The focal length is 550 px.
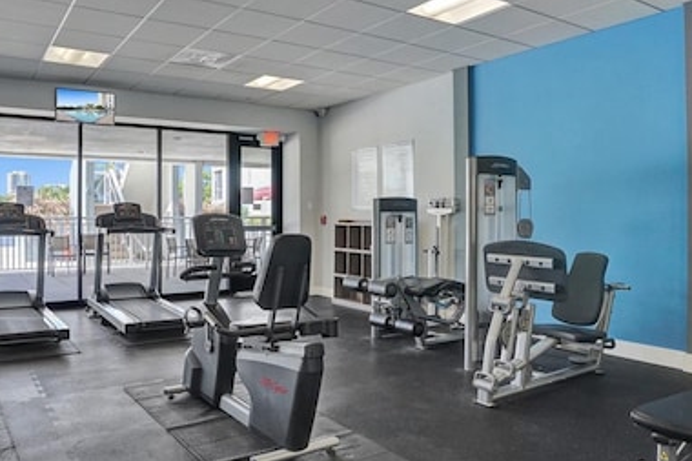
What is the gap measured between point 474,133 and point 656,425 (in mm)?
4777

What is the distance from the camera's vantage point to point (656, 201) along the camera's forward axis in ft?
17.1

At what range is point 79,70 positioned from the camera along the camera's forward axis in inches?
247

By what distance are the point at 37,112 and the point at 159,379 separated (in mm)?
4402

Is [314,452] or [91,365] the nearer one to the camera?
[314,452]

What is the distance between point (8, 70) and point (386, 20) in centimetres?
454

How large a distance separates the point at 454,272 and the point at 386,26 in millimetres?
3143

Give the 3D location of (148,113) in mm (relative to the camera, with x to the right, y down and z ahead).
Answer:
(-2812, -1656, 7460)

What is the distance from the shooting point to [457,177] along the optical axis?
693 centimetres

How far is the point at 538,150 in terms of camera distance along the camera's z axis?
20.2 feet

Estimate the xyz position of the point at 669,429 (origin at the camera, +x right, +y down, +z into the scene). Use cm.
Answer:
(131, 81, 242)

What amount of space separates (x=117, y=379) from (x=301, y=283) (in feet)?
6.78

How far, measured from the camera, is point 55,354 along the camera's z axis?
498 centimetres

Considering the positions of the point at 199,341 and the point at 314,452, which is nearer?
the point at 314,452

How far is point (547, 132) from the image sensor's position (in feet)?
19.9

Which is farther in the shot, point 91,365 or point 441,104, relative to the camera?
point 441,104

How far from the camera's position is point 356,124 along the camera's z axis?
335 inches

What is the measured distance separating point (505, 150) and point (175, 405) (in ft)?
15.0

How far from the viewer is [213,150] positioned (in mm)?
8939

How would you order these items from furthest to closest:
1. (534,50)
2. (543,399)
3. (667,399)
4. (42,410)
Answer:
1. (534,50)
2. (543,399)
3. (42,410)
4. (667,399)

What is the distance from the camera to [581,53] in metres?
5.73

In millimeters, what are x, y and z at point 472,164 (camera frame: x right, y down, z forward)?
(1027, -549, 4651)

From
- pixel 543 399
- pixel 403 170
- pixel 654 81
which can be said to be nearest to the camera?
pixel 543 399
